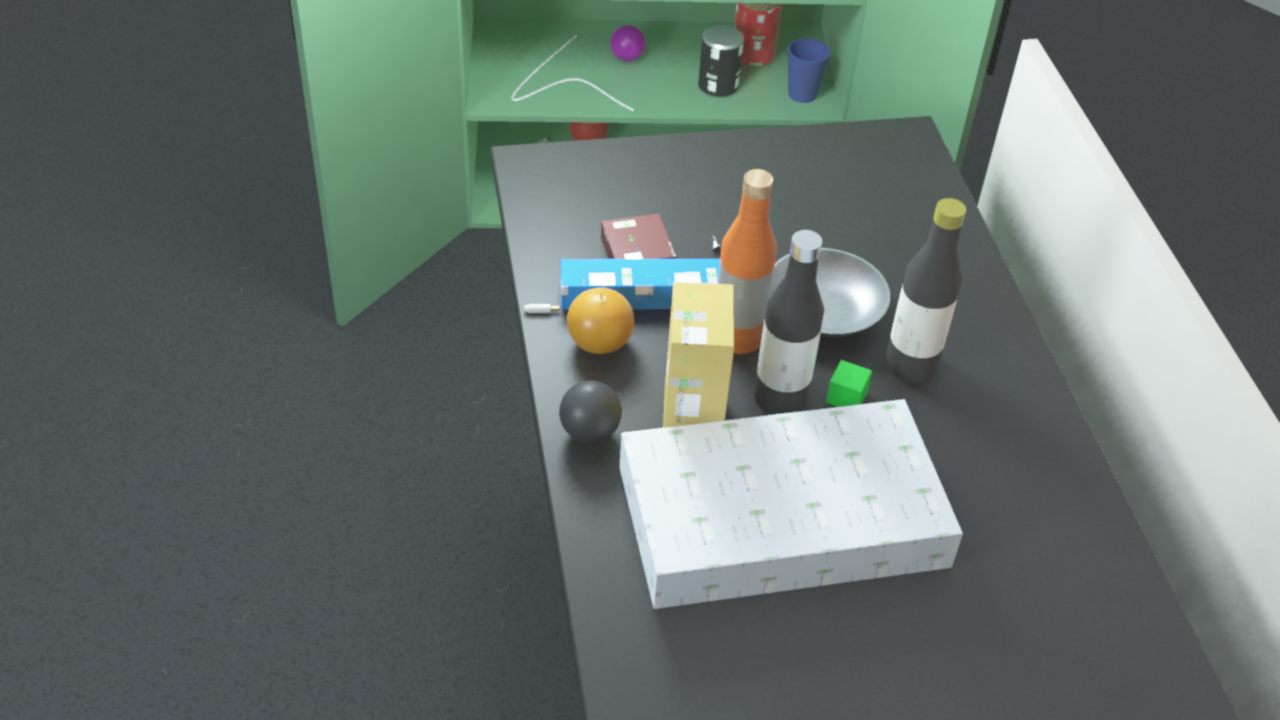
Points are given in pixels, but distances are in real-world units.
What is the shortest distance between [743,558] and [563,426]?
0.259m

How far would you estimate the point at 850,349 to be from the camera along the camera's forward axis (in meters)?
1.684

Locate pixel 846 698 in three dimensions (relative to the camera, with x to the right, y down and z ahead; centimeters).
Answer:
(19.2, 31.5, 136.4)

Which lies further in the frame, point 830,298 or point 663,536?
point 830,298

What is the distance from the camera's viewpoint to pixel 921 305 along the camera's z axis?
5.152 feet

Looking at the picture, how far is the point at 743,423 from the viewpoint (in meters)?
1.521

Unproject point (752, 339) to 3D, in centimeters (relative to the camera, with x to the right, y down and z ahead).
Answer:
(12.7, -2.3, 165.9)

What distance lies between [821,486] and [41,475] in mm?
1399

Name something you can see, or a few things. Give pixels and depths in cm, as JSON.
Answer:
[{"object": "bottle", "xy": [750, 261], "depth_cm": 157.1}]

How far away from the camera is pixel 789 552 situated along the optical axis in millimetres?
1408

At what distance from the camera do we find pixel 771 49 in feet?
8.841

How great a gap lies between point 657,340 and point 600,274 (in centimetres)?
10.2

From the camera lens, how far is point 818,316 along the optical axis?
1513 millimetres

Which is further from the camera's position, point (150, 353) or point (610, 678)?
point (150, 353)

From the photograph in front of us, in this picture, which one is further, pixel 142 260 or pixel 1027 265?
pixel 142 260

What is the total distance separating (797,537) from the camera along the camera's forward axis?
142.1 centimetres

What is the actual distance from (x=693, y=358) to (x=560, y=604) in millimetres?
823

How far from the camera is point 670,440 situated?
1.500 m
